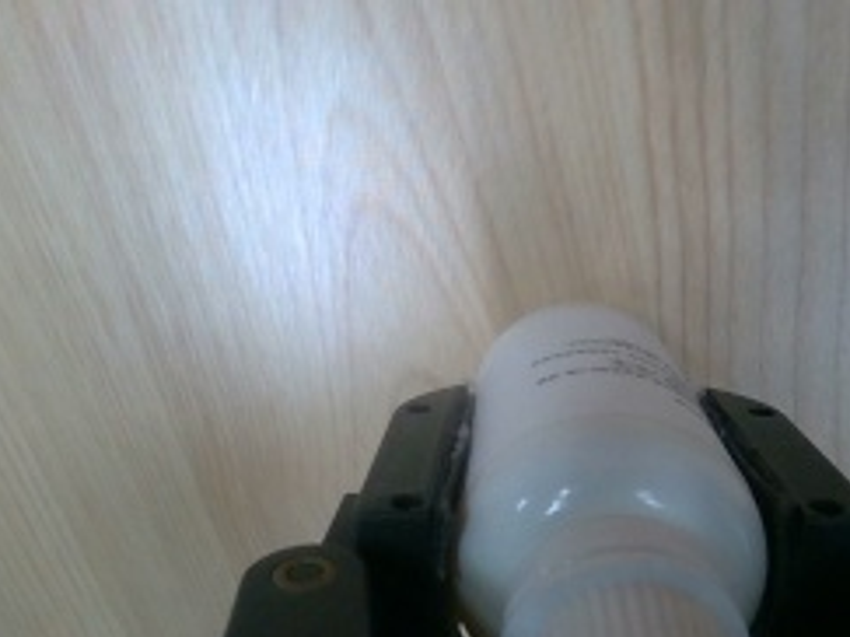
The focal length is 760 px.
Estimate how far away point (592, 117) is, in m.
0.117
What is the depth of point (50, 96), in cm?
11.7
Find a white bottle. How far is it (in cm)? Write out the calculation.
Position in the image: (613, 537)
Edges: (459, 572), (764, 572)
Size in pixels = 764 - 459 = 305 px
True size: about 3.1 cm
Depth = focal length * true size / size in pixels = 760 * 3.1 / 305 = 7.7 cm
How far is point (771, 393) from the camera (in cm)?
13.5
